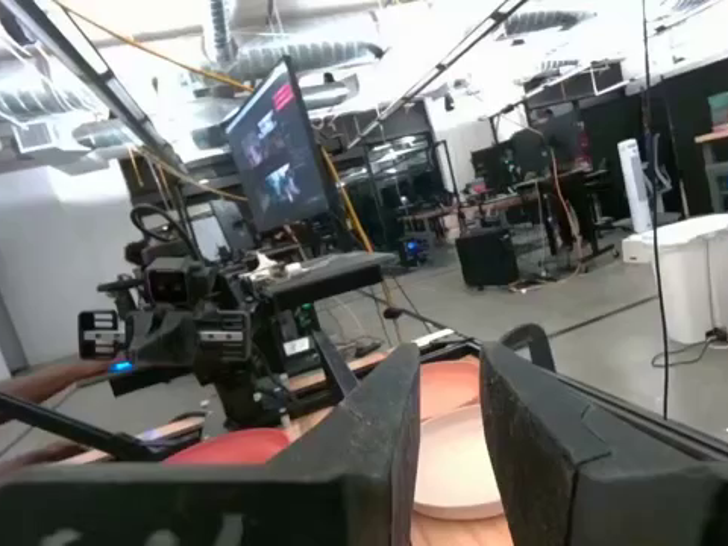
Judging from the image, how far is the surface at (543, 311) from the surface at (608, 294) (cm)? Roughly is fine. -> I'd say 51 cm.
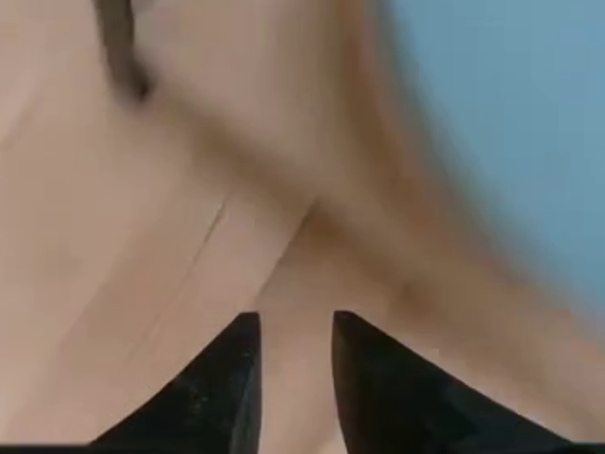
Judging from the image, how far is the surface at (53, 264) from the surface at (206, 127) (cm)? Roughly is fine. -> I'd say 7 cm.
